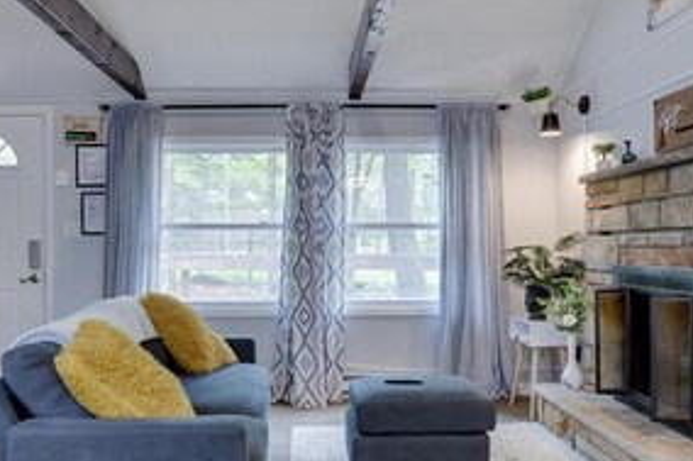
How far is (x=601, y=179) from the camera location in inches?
165

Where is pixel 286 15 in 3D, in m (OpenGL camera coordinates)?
(-0.38, 1.35, -4.37)

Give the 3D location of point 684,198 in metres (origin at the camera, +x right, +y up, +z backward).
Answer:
(1.62, 0.15, -3.37)

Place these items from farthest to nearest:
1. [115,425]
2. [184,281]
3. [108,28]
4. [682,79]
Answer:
1. [184,281]
2. [108,28]
3. [682,79]
4. [115,425]

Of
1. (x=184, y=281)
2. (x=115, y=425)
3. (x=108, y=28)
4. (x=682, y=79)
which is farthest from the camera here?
(x=184, y=281)

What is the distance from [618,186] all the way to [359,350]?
7.13 ft

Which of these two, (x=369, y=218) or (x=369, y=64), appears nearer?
(x=369, y=64)

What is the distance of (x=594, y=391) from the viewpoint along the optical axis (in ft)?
13.3

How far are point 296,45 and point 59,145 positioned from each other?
6.26 ft

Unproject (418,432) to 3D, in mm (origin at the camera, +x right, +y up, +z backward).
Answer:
(299, -852, -2899)

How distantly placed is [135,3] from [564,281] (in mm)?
3182

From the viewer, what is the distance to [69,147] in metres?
5.02

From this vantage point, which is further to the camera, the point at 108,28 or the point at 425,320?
the point at 425,320

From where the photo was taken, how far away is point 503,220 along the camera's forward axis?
5.16 metres

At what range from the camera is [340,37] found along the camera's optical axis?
456 centimetres

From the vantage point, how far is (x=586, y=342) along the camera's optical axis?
4.26m

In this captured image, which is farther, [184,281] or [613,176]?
[184,281]

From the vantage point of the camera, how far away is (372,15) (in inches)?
145

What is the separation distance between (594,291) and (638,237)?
0.45m

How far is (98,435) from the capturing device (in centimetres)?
203

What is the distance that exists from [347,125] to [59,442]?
11.7ft

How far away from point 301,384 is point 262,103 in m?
2.07

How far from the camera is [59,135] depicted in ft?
16.5
